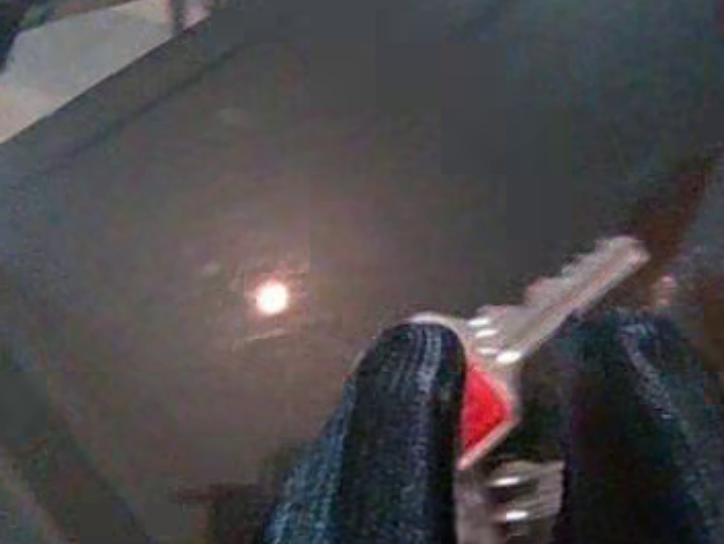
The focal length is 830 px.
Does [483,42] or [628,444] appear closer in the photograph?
[628,444]

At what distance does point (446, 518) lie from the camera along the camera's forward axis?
0.070 m

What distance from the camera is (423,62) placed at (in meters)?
0.273

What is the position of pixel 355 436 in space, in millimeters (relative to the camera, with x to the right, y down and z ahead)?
(0, 15, 75)

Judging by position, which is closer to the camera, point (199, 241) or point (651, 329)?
point (651, 329)

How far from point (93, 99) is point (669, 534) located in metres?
0.236

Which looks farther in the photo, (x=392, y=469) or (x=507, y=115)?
(x=507, y=115)

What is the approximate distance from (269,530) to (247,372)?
0.533ft

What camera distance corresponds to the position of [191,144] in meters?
0.256

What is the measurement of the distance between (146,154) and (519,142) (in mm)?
115

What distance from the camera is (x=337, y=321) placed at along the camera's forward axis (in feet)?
0.784

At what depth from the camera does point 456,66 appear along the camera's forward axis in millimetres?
273

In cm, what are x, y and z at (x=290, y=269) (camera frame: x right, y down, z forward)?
(-2.0, -0.1, 24.4)

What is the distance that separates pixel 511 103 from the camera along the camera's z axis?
268 millimetres

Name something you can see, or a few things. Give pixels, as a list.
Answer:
- keys (507, 364)

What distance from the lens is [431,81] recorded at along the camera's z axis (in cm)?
27.1

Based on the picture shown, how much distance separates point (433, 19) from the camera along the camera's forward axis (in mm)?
278

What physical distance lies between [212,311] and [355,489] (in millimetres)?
173
